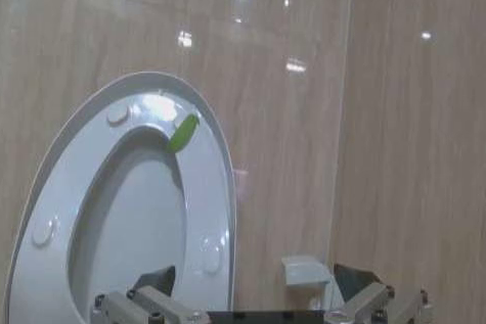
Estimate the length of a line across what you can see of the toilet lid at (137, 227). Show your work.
Actual size: about 37.2 cm
Opposite edges: (20, 223), (235, 232)
Apparent size = sqrt((235 - 20)^2 + (232 - 223)^2) = 215 px
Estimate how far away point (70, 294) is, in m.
0.562
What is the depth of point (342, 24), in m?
1.005
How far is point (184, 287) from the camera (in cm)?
57.2
